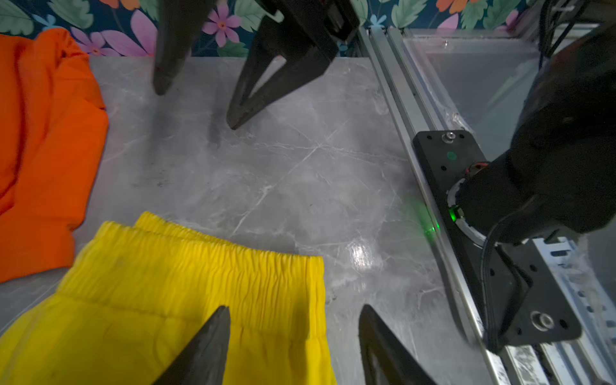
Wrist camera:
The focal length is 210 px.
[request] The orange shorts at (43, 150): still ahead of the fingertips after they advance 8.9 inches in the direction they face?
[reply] No.
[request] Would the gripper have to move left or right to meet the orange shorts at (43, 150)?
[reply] Left.
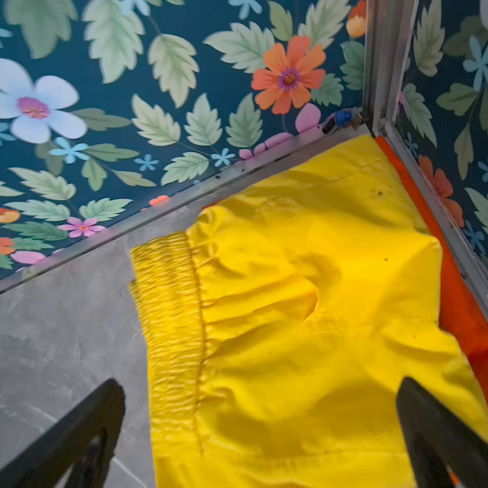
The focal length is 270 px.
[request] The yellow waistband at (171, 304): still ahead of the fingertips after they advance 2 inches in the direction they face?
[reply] Yes.
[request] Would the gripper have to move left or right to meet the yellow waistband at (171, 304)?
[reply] Left.
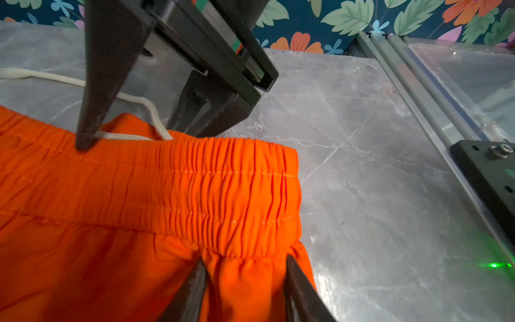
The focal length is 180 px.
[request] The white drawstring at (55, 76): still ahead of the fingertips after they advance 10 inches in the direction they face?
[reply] No.
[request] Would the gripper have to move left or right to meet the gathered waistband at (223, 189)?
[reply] Left.
